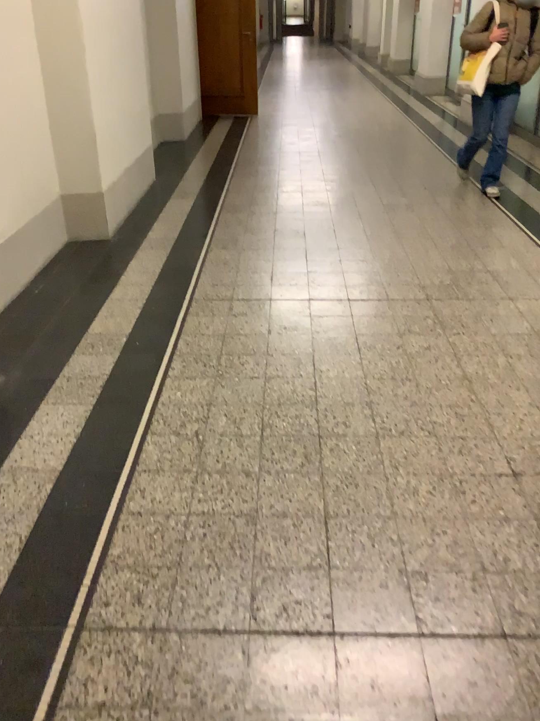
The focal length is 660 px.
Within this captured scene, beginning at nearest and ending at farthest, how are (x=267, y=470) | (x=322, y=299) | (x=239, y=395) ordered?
1. (x=267, y=470)
2. (x=239, y=395)
3. (x=322, y=299)

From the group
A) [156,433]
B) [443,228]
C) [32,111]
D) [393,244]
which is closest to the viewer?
[156,433]

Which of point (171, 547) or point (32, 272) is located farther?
point (32, 272)

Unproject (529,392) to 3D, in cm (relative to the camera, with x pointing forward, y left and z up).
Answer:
(255, -100, -12)

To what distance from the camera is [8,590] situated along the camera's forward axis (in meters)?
1.69

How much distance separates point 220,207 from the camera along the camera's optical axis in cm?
474

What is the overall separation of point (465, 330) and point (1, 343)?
2087 millimetres

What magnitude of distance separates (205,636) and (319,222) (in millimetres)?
3346

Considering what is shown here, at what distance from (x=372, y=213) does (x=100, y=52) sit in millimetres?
2082

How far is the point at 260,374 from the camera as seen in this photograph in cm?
266

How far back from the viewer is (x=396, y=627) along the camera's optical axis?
1.59m

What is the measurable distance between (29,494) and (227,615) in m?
0.78

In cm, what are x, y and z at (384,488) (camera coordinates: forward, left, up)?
(204, -35, -39)

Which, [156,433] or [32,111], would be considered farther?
[32,111]

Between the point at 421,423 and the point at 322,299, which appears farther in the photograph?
the point at 322,299

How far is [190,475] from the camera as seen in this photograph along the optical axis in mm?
2093

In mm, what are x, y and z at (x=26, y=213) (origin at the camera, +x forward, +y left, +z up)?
(3481, 1303, 787)

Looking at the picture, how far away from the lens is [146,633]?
157 cm

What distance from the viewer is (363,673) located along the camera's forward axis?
1.48 meters

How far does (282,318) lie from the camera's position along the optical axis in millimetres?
3136

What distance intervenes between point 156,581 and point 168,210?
346 cm

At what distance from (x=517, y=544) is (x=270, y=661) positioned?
2.55 feet

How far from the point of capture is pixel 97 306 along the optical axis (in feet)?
10.7
